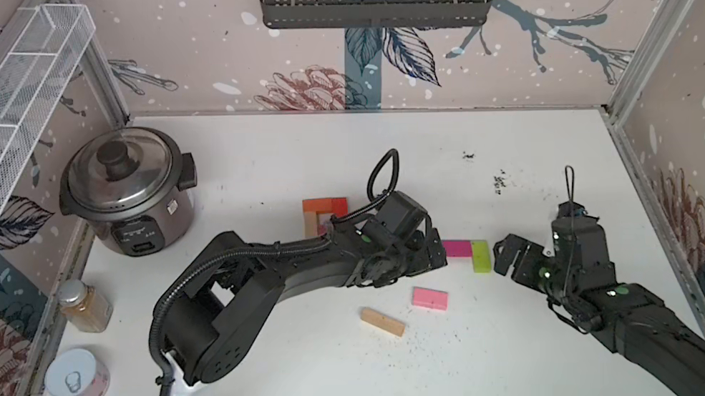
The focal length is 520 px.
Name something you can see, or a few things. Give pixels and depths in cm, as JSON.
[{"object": "slanted wood block", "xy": [372, 317], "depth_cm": 90.6}, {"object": "glass spice jar", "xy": [82, 304], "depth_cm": 84.3}, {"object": "pink drink can", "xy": [75, 377], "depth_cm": 80.1}]
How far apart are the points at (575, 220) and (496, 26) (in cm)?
53.1
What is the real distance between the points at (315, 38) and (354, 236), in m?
0.55
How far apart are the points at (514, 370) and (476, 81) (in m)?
0.64
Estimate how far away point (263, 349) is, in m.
0.89
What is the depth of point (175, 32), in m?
1.10
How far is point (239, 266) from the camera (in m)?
0.56
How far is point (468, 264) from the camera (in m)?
0.98
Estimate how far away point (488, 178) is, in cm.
112.2
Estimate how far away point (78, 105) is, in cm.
112.4
